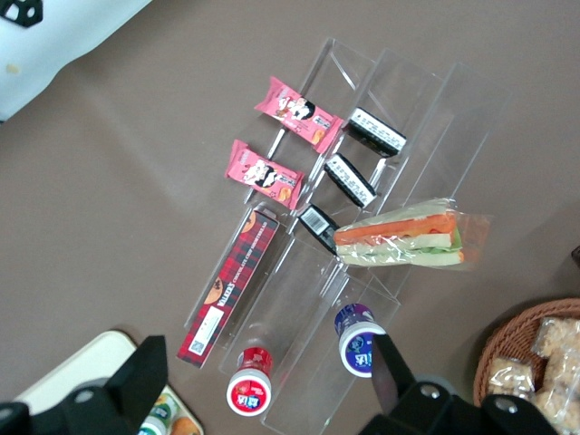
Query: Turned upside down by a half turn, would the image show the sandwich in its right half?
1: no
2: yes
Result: 1
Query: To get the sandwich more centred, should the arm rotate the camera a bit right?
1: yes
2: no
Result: 1
